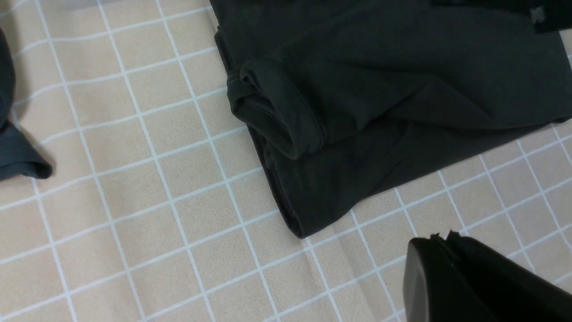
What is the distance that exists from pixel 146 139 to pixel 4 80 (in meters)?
0.115

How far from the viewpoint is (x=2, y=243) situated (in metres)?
0.307

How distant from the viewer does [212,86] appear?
14.17 inches

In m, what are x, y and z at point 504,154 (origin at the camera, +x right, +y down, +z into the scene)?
(0.212, -0.011, 0.398)

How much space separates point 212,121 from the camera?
354 mm

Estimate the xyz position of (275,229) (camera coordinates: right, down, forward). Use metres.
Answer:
(-0.010, 0.054, 0.344)

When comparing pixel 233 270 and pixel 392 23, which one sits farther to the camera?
pixel 392 23

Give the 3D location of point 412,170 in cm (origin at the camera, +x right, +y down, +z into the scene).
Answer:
(11.4, 0.4, 37.2)

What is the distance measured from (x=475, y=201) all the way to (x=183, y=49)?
0.304m

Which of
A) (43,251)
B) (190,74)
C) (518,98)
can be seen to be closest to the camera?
(43,251)

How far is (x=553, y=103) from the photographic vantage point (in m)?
0.414

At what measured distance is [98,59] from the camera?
1.139ft

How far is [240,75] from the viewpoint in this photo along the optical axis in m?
0.356

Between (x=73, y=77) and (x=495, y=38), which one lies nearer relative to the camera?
(x=73, y=77)

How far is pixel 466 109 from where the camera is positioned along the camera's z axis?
392 mm

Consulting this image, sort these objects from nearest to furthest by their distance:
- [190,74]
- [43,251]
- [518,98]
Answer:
1. [43,251]
2. [190,74]
3. [518,98]

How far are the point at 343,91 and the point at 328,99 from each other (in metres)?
0.016

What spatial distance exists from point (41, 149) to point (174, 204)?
4.46 inches

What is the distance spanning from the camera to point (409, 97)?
37.8cm

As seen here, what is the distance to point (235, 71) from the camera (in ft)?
1.182

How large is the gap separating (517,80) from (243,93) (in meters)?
0.277

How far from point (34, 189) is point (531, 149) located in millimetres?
451

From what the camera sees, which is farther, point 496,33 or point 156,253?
point 496,33
